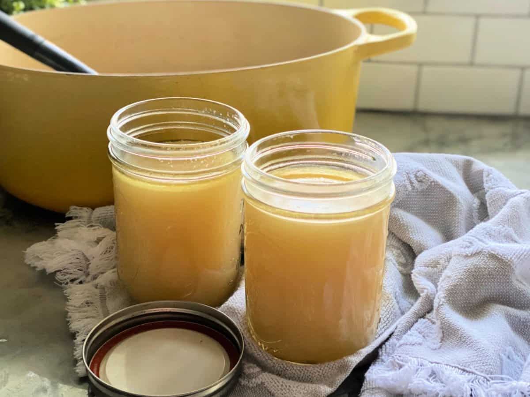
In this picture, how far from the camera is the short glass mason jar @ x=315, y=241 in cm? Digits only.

56.5

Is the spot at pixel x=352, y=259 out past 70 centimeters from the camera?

No

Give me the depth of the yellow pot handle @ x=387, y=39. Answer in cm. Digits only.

73.6

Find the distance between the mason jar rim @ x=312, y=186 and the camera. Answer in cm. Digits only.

55.7

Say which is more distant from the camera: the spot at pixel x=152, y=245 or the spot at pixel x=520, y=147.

spot at pixel x=520, y=147

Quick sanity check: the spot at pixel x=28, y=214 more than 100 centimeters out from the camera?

No

